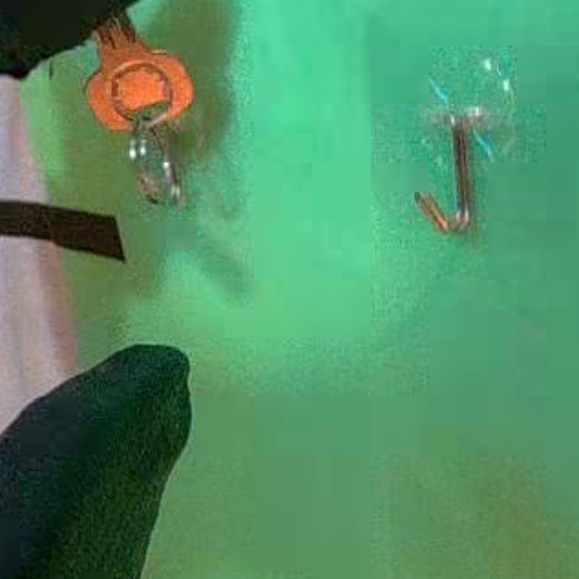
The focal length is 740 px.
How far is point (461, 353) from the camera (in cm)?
19.4
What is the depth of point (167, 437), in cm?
9.4
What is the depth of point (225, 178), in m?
0.235
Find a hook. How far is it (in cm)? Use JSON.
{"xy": [450, 225], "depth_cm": 18.3}
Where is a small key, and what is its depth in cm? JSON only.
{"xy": [137, 79], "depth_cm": 19.4}
